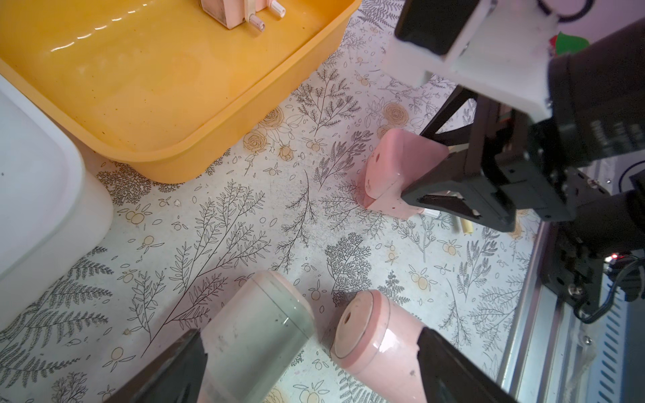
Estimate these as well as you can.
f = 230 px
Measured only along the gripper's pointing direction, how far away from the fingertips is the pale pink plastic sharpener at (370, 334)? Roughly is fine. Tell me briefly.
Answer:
About 3 centimetres, forward only.
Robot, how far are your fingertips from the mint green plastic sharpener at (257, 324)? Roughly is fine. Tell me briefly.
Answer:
roughly 5 centimetres
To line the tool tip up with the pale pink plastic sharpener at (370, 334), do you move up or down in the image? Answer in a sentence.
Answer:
The answer is down.
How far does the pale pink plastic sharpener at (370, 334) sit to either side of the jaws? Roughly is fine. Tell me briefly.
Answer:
About 3 centimetres right, I think.
